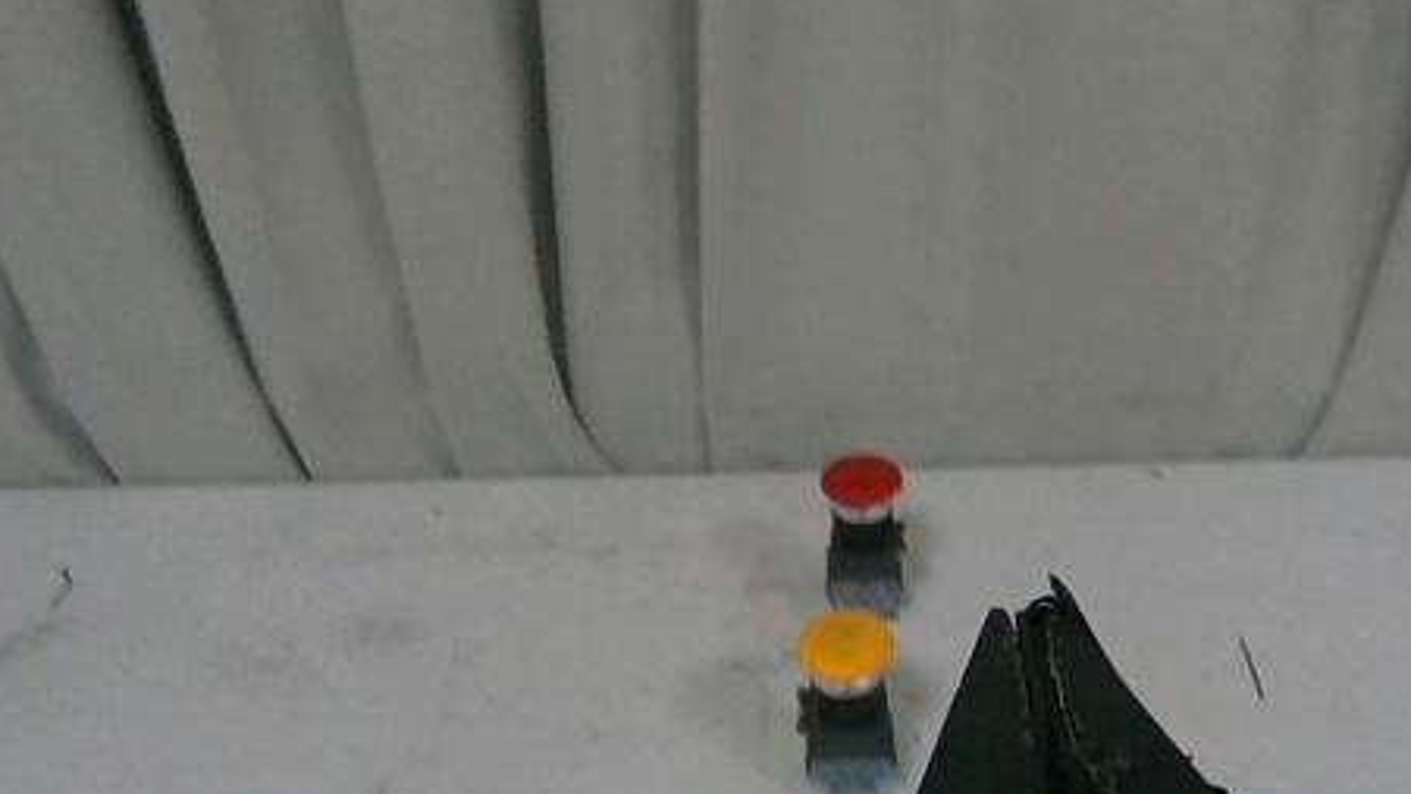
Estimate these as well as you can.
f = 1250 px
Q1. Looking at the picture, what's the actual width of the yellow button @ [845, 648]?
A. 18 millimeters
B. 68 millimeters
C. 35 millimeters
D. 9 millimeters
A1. C.

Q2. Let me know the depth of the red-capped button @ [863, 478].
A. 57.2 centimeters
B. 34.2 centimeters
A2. A.

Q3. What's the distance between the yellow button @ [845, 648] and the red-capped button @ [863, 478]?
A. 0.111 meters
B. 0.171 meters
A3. A.

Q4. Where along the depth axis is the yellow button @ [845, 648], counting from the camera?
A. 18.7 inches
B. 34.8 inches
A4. A.

